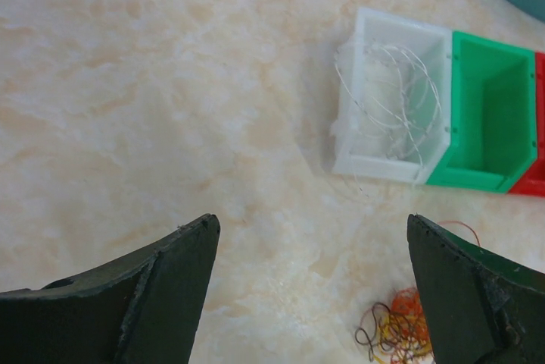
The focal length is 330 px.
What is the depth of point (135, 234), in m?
0.348
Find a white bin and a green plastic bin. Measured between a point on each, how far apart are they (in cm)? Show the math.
White bin: at (378, 71), depth ≈ 44.0 cm
Green plastic bin: at (490, 155), depth ≈ 45.3 cm
Offset in the image plane ≈ 19.3 cm
Depth offset = 45.3 - 44.0 = 1.3 cm
Distance = √(offset in the image plane² + depth offset²) = √(19.3² + 1.3²) = 19.3 cm
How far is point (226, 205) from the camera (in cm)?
37.4
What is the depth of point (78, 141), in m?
0.345
